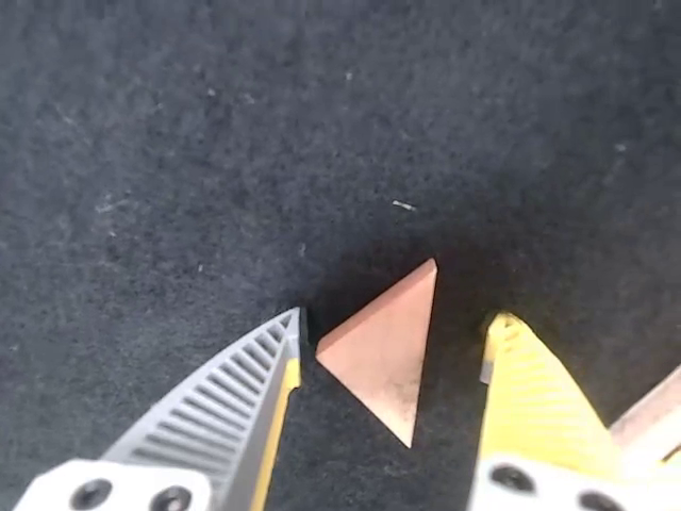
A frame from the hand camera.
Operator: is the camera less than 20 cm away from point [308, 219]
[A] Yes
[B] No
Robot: [A] Yes
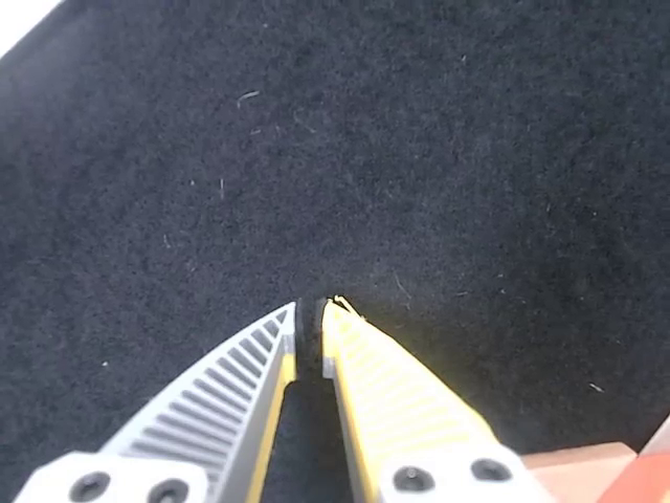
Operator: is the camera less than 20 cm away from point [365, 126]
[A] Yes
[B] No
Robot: [A] Yes
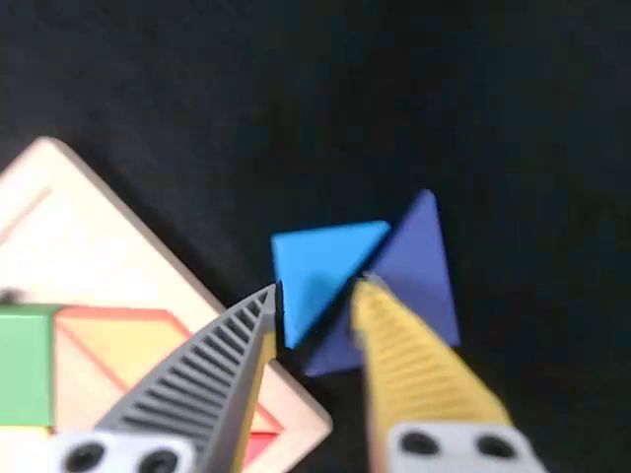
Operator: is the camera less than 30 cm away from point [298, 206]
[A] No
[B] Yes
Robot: [B] Yes
